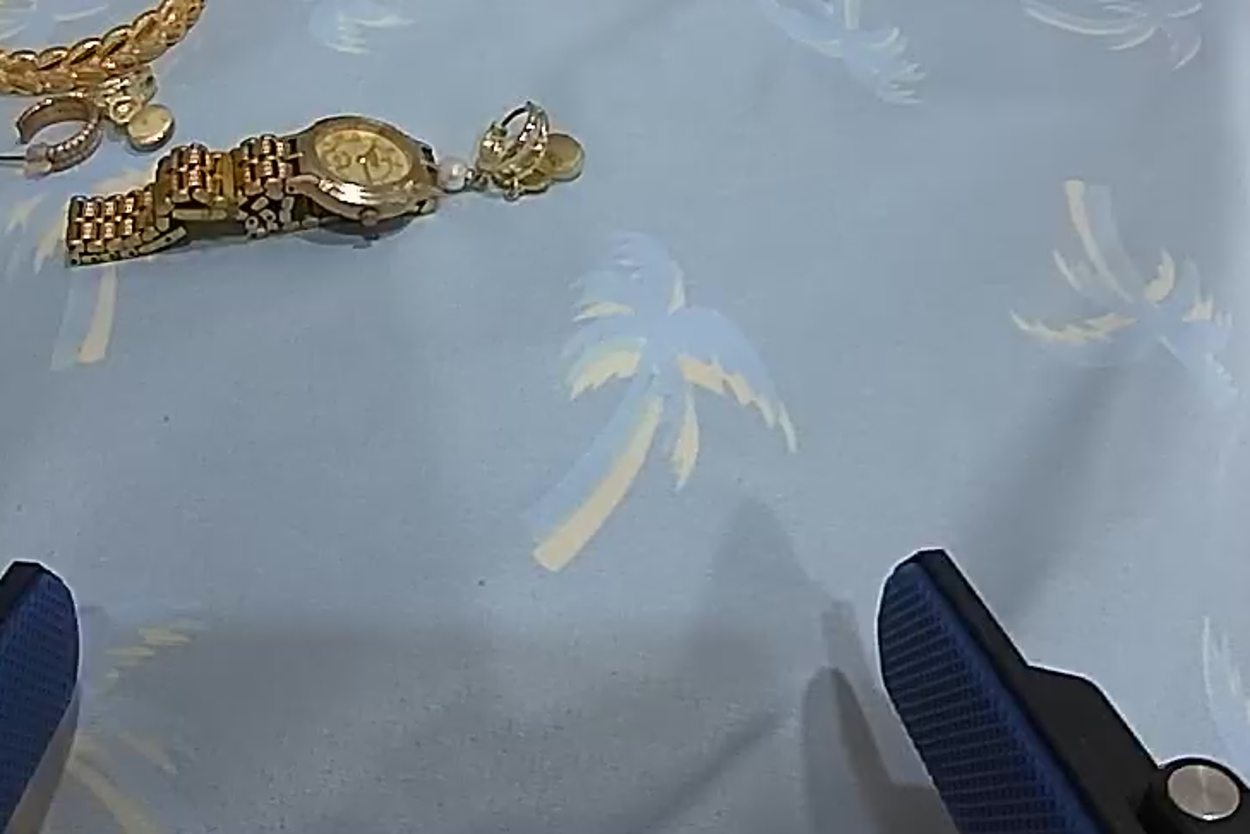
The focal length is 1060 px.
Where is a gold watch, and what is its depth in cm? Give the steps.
Pixel: (366, 177)
Opposite edges: (69, 205), (581, 149)
Size in the image = √((581 - 69)² + (205 - 149)²) = 515 px
True size ≈ 9.1 cm
Depth = focal length × true size / size in the image = 1060 × 9.1 / 515 = 18.7 cm
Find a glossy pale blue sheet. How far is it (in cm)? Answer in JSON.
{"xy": [1098, 184], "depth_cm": 18.1}
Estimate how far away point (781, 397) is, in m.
0.15
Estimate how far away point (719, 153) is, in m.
0.19
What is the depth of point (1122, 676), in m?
0.12
